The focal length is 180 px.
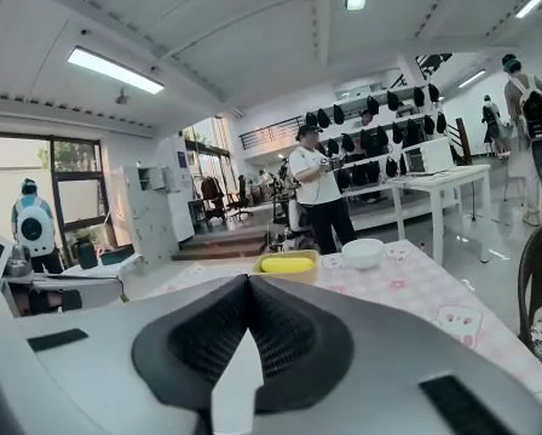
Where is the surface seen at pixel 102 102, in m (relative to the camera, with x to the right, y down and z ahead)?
(-2.630, -1.719, 1.772)

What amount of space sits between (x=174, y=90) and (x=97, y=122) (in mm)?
1540

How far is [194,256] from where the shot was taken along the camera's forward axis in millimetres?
3103

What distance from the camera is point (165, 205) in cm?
316.0

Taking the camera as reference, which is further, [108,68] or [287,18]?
[287,18]

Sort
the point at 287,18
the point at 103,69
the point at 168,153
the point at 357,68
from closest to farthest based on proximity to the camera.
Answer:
1. the point at 103,69
2. the point at 287,18
3. the point at 357,68
4. the point at 168,153

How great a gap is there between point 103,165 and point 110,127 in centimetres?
71.4

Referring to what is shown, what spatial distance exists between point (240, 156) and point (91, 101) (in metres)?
3.47

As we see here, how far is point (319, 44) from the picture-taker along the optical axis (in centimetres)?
198.0

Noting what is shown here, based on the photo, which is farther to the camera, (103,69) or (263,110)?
(263,110)

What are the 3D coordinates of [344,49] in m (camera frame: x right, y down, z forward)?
(1.313, -2.670, 2.170)

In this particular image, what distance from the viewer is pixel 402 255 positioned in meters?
0.42

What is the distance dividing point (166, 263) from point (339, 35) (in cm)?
474.1

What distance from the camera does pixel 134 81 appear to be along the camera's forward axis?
1.40m

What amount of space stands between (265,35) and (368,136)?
193.5 cm

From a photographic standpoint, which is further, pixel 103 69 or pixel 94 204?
pixel 94 204

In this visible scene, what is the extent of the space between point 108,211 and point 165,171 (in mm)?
1314

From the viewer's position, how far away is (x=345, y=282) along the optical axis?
393 millimetres

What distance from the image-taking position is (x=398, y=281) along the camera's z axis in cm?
33.4

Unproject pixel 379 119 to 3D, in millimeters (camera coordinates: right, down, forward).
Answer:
(1503, -1253, 2089)

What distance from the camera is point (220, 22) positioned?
128.0 centimetres

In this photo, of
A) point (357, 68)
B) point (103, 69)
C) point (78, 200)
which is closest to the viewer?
point (103, 69)

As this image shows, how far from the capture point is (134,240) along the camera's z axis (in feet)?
8.12
